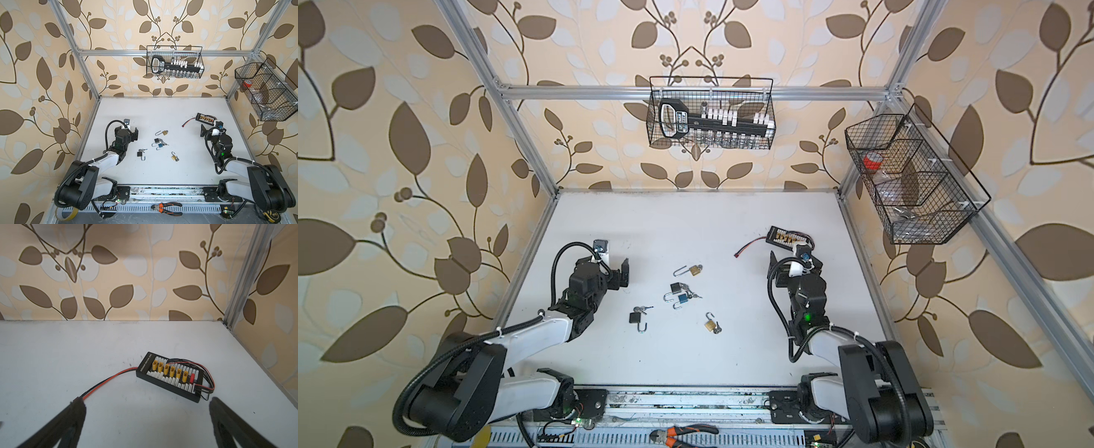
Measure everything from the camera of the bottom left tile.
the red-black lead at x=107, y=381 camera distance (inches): 11
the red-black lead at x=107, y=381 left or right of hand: left
